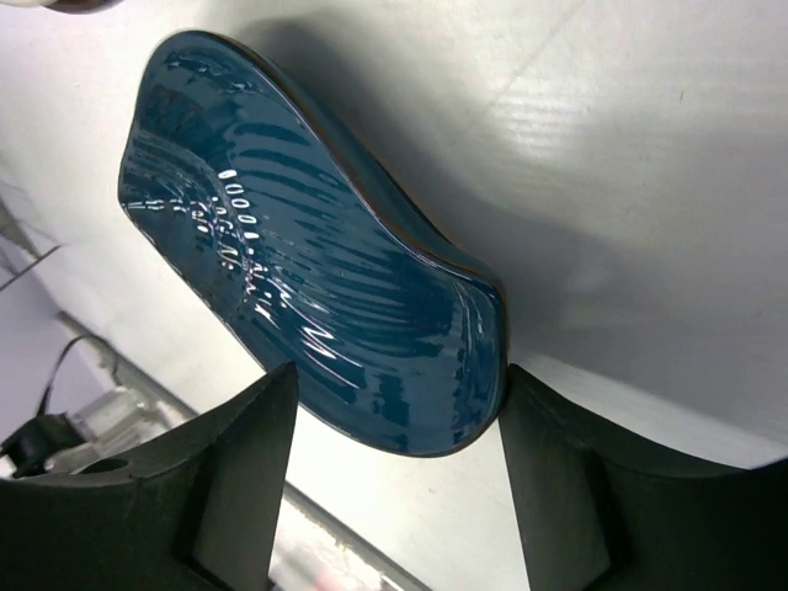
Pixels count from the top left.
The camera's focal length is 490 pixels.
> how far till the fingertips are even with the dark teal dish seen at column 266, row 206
4.6 cm
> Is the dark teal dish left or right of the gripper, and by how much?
left: 4.1 cm
